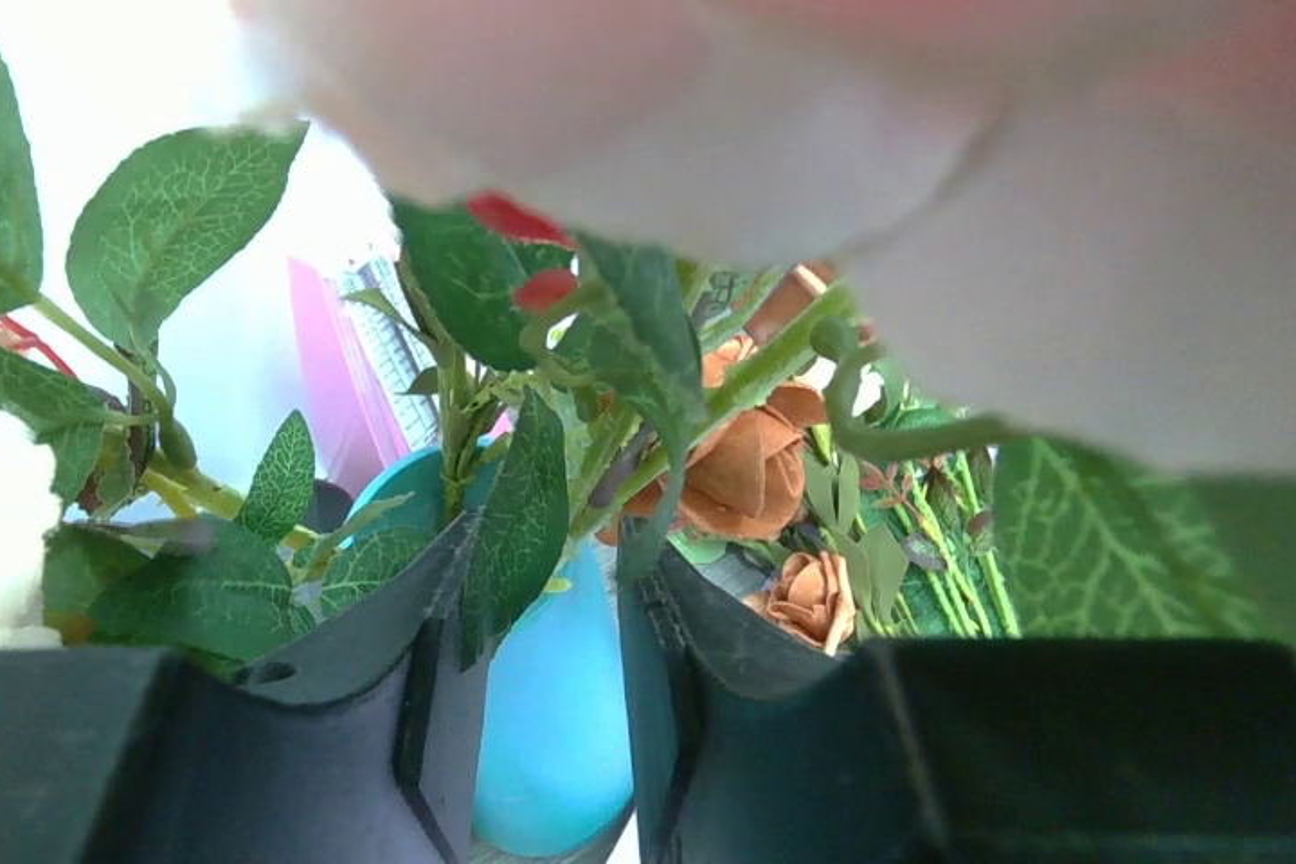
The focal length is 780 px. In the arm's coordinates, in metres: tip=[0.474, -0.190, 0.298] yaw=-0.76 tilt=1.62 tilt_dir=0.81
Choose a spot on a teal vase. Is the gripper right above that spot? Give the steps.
Teal vase: pixel (553, 769)
Going straight down, the gripper lands at: (550, 529)
Error right in the picture: about -0.024 m
Error up in the picture: about 0.020 m, ignoring height (the point only appears below the landing spot because of the viewpoint)
Picture right, in the arm's axes = (cos(yaw), sin(yaw)) = (cos(-0.76), sin(-0.76)) = (0.725, -0.689)
Picture up, in the arm's axes = (-sin(yaw), cos(yaw)) = (0.689, 0.725)
Move = error right * picture right + error up * picture up = -0.024 * (0.725, -0.689) + 0.020 * (0.689, 0.725) = (-0.004, 0.031) m
Target = tip + move = (0.474, -0.190) + (-0.004, 0.031) = (0.470, -0.159) m
Length of the move = sqrt((-0.004)^2 + 0.031^2) = 0.031 m
Lined up (within 0.02 m)? 0.031 >= 0.02, so no
